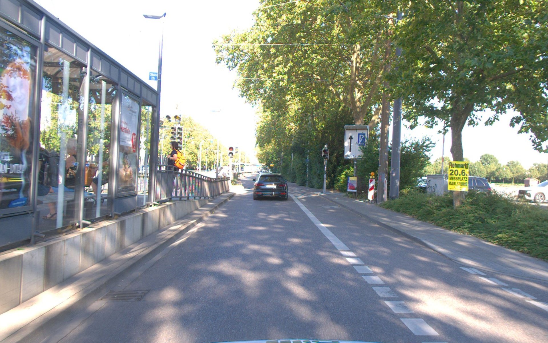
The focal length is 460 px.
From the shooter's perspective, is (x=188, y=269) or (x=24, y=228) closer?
(x=24, y=228)

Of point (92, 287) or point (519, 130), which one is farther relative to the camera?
point (519, 130)

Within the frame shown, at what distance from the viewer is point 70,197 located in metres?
7.12

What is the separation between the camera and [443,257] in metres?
8.90

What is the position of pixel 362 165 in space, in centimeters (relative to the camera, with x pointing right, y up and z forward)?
(487, 18, 2672)

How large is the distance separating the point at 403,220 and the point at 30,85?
1316 cm

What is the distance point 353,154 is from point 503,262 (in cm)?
2002

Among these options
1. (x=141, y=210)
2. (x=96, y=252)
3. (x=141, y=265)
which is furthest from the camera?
(x=141, y=210)

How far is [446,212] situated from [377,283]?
28.6ft

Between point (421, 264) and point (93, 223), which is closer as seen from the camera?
point (93, 223)

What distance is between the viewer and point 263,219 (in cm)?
1570

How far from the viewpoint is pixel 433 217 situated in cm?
1571

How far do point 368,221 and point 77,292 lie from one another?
1162 centimetres

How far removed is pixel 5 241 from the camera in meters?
4.67

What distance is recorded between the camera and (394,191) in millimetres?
22414

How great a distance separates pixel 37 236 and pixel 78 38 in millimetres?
3221

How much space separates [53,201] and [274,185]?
1785 cm

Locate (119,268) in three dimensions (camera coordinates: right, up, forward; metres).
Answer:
(-2.38, -1.43, 6.89)

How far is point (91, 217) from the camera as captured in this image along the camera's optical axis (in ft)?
24.5

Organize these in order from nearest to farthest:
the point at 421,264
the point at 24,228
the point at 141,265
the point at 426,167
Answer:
the point at 24,228, the point at 141,265, the point at 421,264, the point at 426,167

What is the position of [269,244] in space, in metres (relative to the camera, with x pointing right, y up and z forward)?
(-0.20, -1.61, 10.30)

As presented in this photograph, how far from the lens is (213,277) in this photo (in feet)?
22.9

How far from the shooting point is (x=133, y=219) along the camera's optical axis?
28.8 ft
